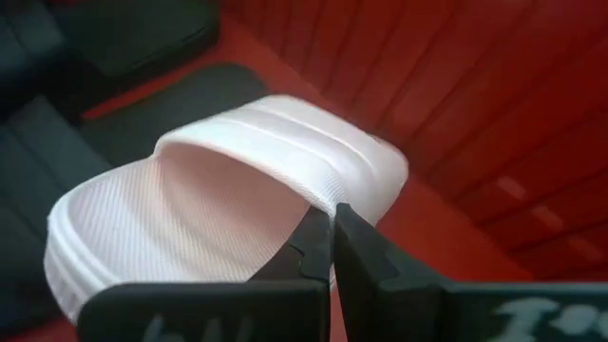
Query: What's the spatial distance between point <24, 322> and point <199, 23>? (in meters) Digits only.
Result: 0.265
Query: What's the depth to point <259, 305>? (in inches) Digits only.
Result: 1.3
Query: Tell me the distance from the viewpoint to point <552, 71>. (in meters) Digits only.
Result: 0.175
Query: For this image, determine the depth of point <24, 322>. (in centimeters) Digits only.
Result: 17.3
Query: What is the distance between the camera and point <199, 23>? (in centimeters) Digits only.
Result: 29.6
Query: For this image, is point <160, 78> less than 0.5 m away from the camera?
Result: Yes
